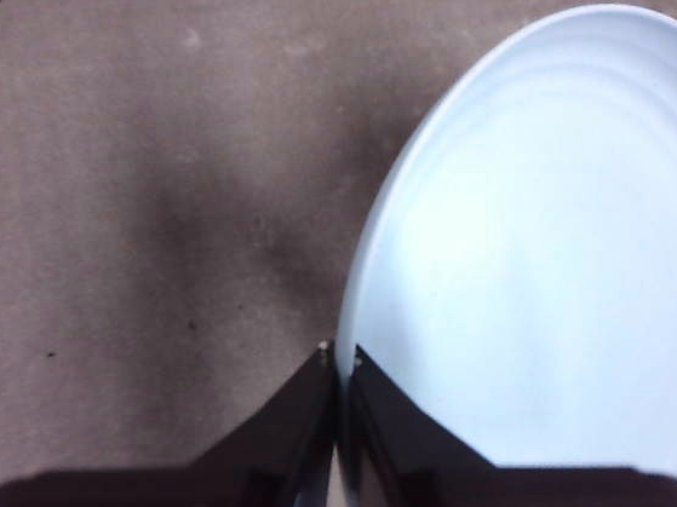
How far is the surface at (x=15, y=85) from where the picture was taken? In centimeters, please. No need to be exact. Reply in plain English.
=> I'd estimate 35 centimeters.
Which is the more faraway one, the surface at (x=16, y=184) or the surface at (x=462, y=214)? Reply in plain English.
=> I'd go with the surface at (x=16, y=184).
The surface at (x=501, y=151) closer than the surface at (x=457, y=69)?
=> Yes
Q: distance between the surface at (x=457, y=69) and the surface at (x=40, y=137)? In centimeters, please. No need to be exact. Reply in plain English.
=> That's roughly 28 centimeters.
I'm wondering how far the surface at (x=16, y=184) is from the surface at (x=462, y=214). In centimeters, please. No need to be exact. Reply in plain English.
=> roughly 28 centimeters
